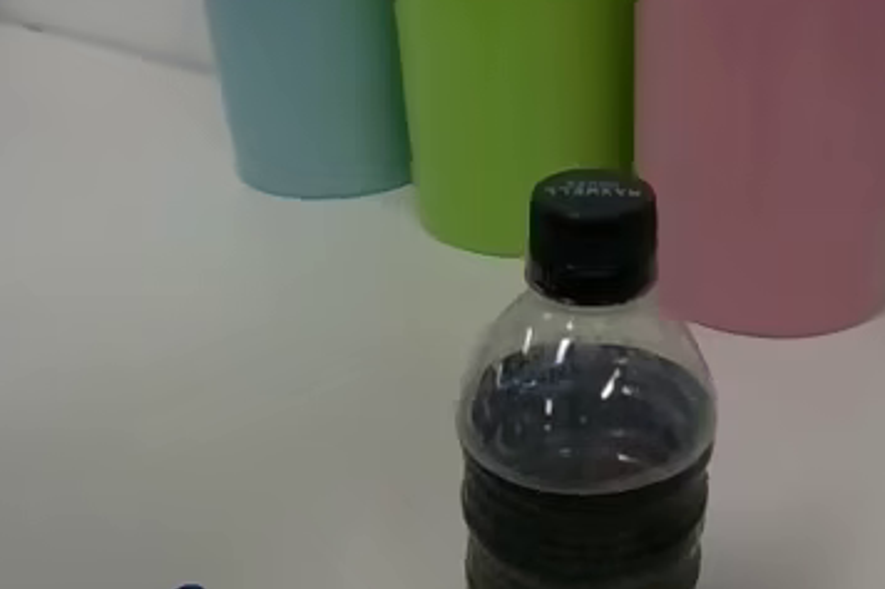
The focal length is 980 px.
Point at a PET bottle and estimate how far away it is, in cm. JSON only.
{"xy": [587, 498], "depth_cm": 23.7}
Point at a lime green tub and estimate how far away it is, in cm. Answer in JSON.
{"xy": [510, 33], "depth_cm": 53.2}
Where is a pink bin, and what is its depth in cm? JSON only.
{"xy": [801, 85], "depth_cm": 45.5}
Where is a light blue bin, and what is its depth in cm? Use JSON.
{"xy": [297, 3], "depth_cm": 60.7}
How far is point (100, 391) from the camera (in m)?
0.478
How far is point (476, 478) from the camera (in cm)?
25.3
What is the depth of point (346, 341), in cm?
52.0
